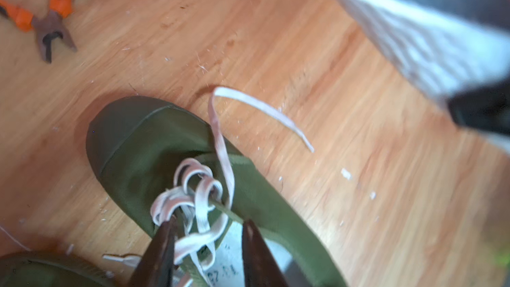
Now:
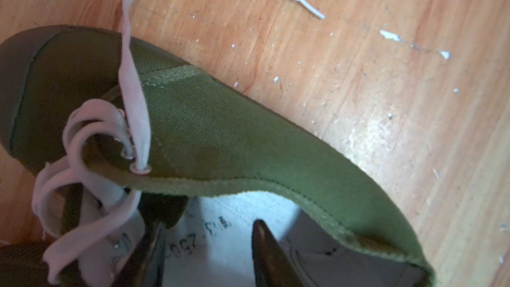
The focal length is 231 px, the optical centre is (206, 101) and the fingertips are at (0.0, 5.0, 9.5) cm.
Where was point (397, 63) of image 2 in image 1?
[348, 192]
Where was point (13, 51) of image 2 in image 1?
[132, 105]
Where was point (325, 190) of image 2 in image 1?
[312, 253]
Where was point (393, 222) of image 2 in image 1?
[344, 284]
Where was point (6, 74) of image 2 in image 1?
[121, 118]
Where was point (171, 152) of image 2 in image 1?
[239, 205]
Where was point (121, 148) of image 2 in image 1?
[215, 194]
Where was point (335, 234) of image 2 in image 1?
[313, 283]
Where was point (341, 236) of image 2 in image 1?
[316, 285]
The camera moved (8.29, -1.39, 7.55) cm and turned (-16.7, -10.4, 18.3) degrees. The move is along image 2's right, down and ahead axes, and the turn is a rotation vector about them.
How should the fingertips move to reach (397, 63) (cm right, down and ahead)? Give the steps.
Same point in image 1: (348, 192)
Lens distortion: small
With the camera's turn undone = (348, 192) rotated by (16.7, 10.4, -18.3) degrees = (419, 69)
Disparity in x = 419 - 397 = 22 px
Pixels from centre = 419 - 206 = 213 px
Depth = (focal length · move right - pixels from centre · move ahead) / disparity = (231 · 8.29 - 213 · 7.55) / 22 = (1914.99 - 1608.15) / 22 = 306.84 / 22 = 13.9 cm
Right of the camera = (x - centre x) · depth / focal length = (397 - 206) · 13.9 / 231 = 11.5 cm
Down from the camera = (y - centre y) · depth / focal length = (63 - 101) · 13.9 / 231 = -2.3 cm
Offset = (right, down, depth) - fingertips = (11.5, -2.3, 13.9) - (0.0, 5.0, 9.5) = (11.5, -7.3, 4.4) cm
Between the fingers? no
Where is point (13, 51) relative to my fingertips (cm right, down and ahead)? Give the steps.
Same point in image 1: (132, 105)
Lens distortion: small
With the camera's turn undone = (132, 105) rotated by (16.7, 10.4, -18.3) degrees = (169, 55)
Disparity in x = 169 - 13 = 156 px
Pixels from centre = 169 - 206 = -37 px
Depth = (focal length · move right - pixels from centre · move ahead) / disparity = (231 · 8.29 - (-37) · 7.55) / 156 = (1914.99 - (-279.35)) / 156 = 2194.34 / 156 = 14.1 cm
Right of the camera ≈ -11.8 cm
Down from the camera ≈ -2.8 cm
Offset = (right, down, depth) - fingertips = (-11.8, -2.8, 14.1) - (0.0, 5.0, 9.5) = (-11.8, -7.8, 4.6) cm
Between the fingers? no
